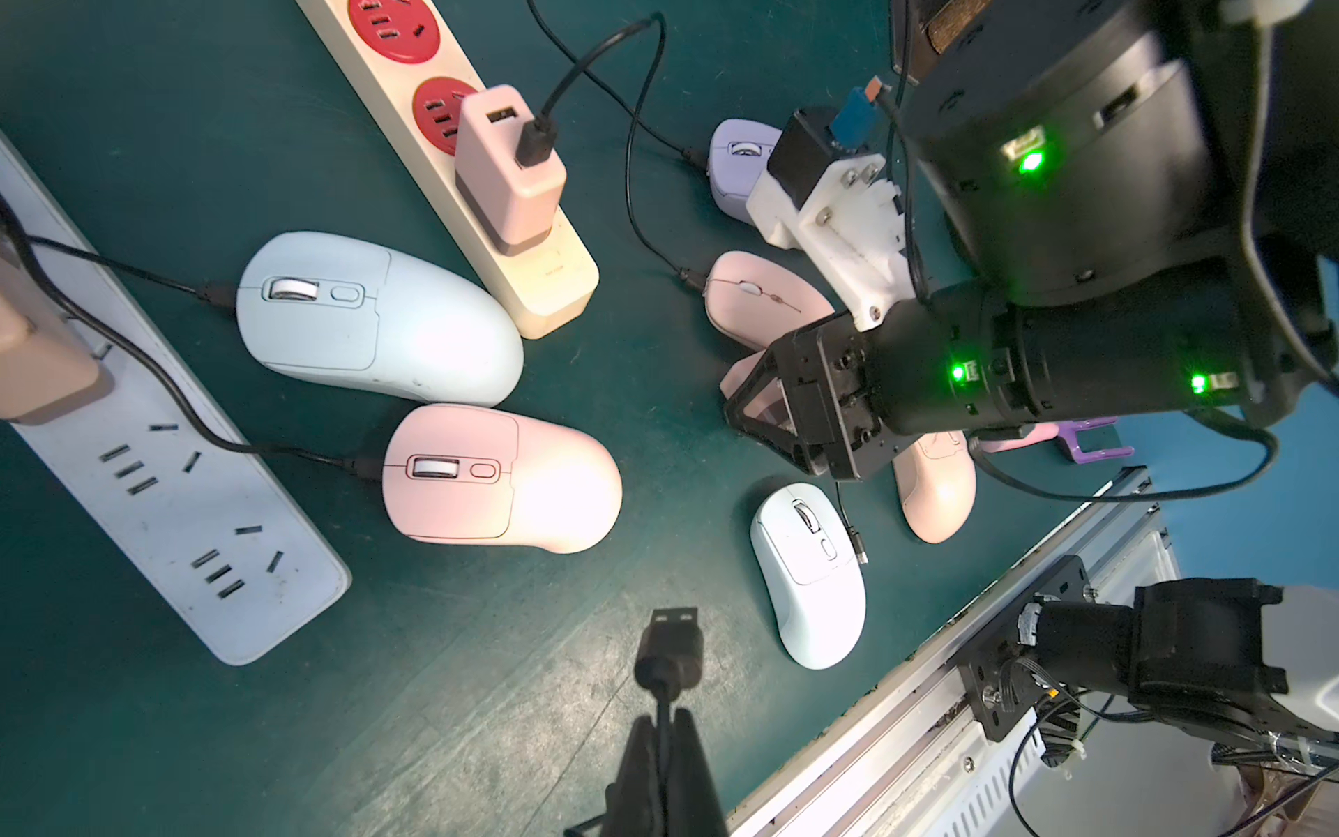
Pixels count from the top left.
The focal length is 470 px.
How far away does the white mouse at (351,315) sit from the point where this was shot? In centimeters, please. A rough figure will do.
It's roughly 19 centimeters from the lens.
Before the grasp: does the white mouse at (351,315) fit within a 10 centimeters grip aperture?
Yes.
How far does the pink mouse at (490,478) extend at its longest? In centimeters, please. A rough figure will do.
Estimated 10 centimeters.
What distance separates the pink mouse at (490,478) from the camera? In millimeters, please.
The depth is 199 millimeters.
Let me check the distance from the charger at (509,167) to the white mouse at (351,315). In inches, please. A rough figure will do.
Approximately 3 inches.
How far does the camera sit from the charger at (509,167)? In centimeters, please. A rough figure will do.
Approximately 18 centimeters.
